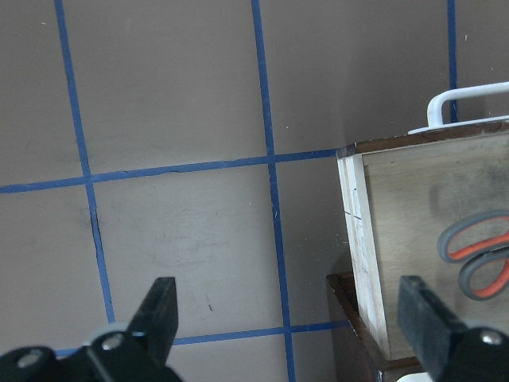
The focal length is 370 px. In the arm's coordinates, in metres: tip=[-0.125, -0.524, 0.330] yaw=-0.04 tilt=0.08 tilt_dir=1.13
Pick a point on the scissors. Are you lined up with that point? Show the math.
Scissors: at (491, 250)
Where the gripper would land: (267, 187)
Gap right in the picture ≈ 0.224 m
Gap up in the picture ≈ -0.052 m
Picture right, in the arm's axes = (cos(yaw), sin(yaw)) = (cos(-0.04), sin(-0.04)) = (0.999, -0.040)
Picture up, in the arm's axes = (-sin(yaw), cos(yaw)) = (0.040, 0.999)
Move = gap right × picture right + gap up × picture up = 0.224 × (0.999, -0.040) + (-0.052) × (0.040, 0.999) = (0.222, -0.061) m
Target = tip + move = (-0.125, -0.524) + (0.222, -0.061) = (0.097, -0.585) m
Length of the move = √(0.222² + (-0.061)²) = 0.230 m
Lined up (within 0.02 m)? 0.230 ≥ 0.02, so no
